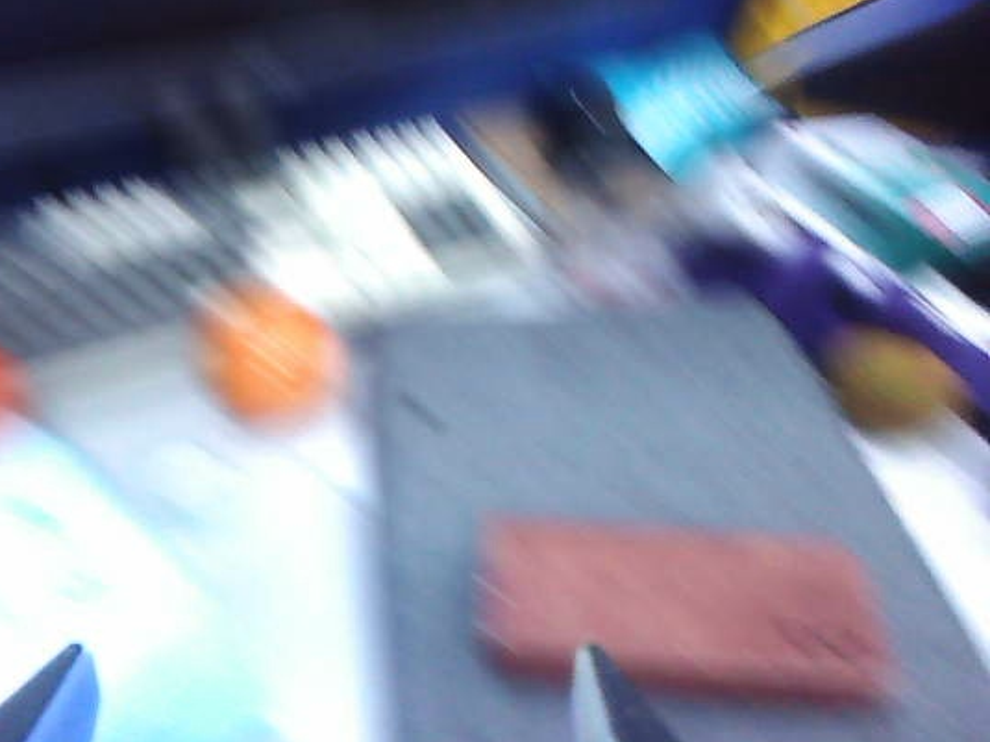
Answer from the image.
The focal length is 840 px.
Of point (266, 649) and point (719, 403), point (719, 403) is higher.
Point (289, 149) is 33 mm above the table.
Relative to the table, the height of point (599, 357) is 30 mm.
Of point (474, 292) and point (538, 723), point (538, 723) is higher.
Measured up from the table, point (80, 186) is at 35 mm.
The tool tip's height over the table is 306 mm.
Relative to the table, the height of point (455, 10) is 177 mm.
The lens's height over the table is 399 mm.
